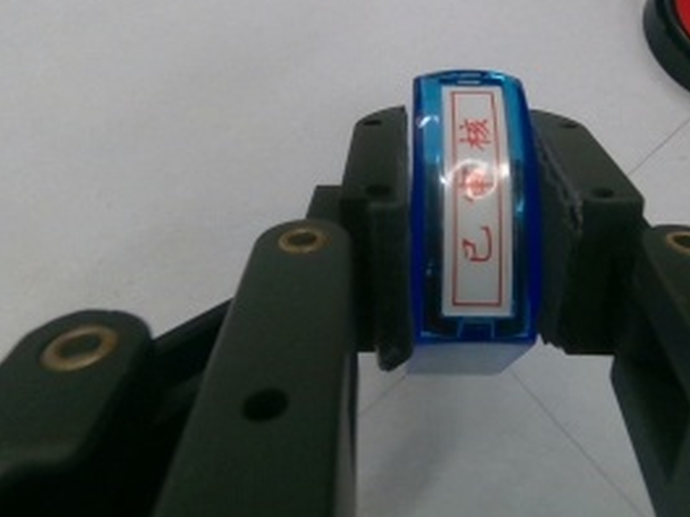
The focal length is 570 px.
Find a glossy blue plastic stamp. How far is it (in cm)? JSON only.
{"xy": [474, 181], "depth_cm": 10.1}
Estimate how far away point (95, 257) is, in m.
0.160
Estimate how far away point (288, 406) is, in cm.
5.4
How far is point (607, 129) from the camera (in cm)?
19.2
